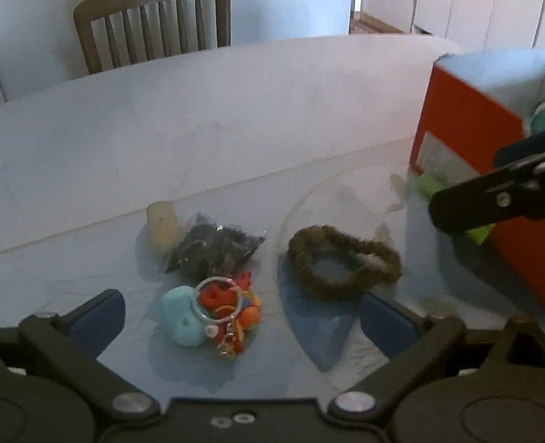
Prompt: Which lies at a shorter distance from the camera: point column 544, row 19 or point column 276, row 369?
A: point column 276, row 369
B: point column 544, row 19
Response: A

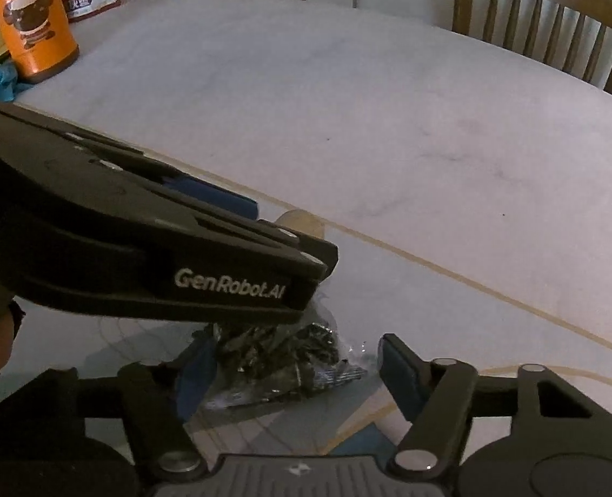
Prompt: Which lies at a shorter distance from the camera: point column 64, row 113 or point column 274, row 282?
A: point column 64, row 113
B: point column 274, row 282
Response: B

